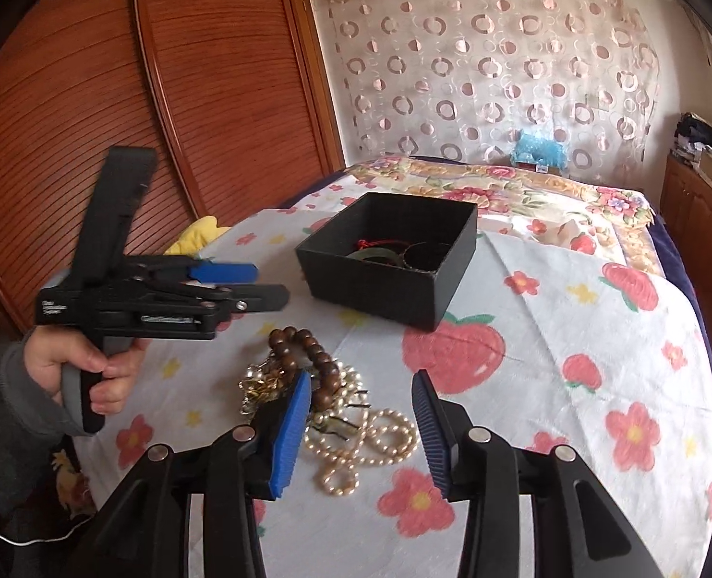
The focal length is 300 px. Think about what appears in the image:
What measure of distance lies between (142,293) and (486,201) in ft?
3.605

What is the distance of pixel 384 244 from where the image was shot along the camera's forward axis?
1.082 feet

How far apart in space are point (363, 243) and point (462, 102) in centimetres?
186.6

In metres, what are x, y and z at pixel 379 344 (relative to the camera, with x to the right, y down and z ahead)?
(0.018, 0.043, 0.226)

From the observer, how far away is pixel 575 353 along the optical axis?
0.577ft

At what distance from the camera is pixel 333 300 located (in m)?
0.268

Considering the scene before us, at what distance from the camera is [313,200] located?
1033 millimetres

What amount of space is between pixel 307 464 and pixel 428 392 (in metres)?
0.109

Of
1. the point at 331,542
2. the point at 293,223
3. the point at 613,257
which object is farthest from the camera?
the point at 613,257

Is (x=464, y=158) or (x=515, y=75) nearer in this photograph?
(x=515, y=75)

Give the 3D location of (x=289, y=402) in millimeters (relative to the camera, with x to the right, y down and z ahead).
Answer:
(-23, 39, 94)

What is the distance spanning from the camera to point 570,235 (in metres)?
0.600

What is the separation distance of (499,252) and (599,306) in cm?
12.3

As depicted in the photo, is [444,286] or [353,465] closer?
[353,465]

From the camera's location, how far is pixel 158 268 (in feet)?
0.608

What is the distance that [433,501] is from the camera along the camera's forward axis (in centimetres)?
12.7

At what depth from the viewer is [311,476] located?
0.498 ft

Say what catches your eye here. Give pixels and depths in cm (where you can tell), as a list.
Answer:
- strawberry sheet (578, 413): 14.0 cm
- brown bead bracelet (310, 351)
- black box (387, 274): 21.0 cm
